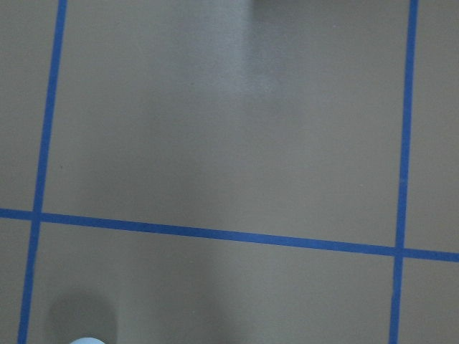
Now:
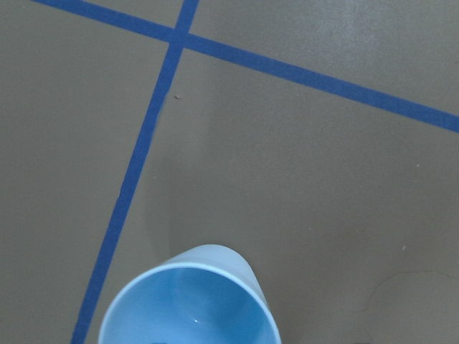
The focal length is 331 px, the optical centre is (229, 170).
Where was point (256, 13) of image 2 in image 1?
[81, 192]
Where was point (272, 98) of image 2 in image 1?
[101, 241]
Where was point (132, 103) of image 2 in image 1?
[15, 262]
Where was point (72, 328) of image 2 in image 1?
out of view
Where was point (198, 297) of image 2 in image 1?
out of view
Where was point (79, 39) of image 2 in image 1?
out of view
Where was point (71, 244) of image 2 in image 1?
out of view
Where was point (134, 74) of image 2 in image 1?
[13, 244]
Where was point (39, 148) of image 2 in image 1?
out of view
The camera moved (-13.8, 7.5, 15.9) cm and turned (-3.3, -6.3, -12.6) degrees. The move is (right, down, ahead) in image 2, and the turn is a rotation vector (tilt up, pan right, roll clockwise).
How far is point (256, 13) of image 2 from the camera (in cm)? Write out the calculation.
Same point in image 1: (81, 192)
Lens distortion: small
Corrected for the turn = (81, 192) rotated by (3.3, 6.3, 12.6) degrees = (123, 145)
Parallax in x = 123 - 256 = -133 px
Pixels from centre = 123 - 229 = -106 px
Depth = (focal length * move right - pixels from centre * move ahead) / parallax = (331 * (-13.8) - (-106) * 15.9) / (-133) = (-4567.8 - (-1685.4)) / (-133) = -2882.4 / (-133) = 21.7 cm
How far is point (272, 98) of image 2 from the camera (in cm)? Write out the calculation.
Same point in image 1: (101, 241)
Lens distortion: small
Corrected for the turn = (101, 241) rotated by (3.3, 6.3, 12.6) degrees = (132, 195)
Parallax in x = 132 - 272 = -140 px
Pixels from centre = 132 - 229 = -97 px
Depth = (focal length * move right - pixels from centre * move ahead) / parallax = (331 * (-13.8) - (-97) * 15.9) / (-140) = (-4567.8 - (-1542.3)) / (-140) = -3025.5 / (-140) = 21.6 cm
